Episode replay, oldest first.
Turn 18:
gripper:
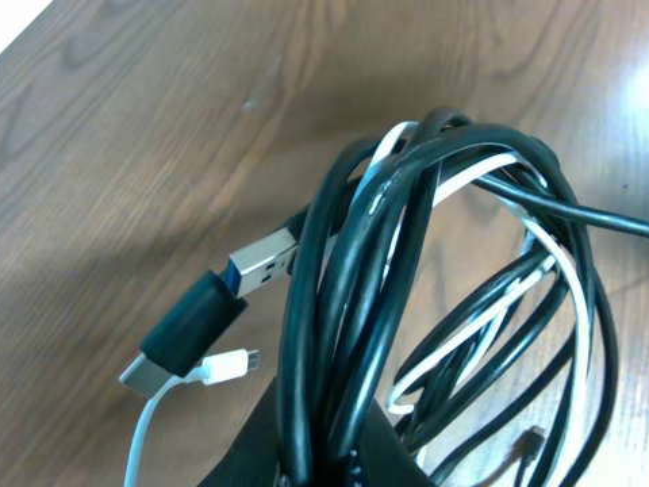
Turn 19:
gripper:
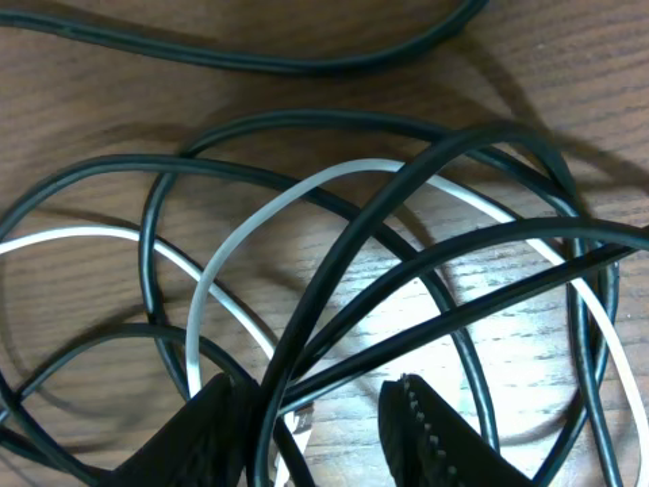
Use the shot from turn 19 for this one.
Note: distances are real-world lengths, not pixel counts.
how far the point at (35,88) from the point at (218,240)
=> Approximately 0.069 meters
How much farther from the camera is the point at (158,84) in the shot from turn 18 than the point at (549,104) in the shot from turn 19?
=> 0.361 meters
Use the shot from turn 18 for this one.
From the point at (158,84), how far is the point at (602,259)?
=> Approximately 0.470 meters
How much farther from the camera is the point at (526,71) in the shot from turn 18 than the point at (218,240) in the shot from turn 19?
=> 0.341 meters
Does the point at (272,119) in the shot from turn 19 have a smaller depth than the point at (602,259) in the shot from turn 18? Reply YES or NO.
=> YES
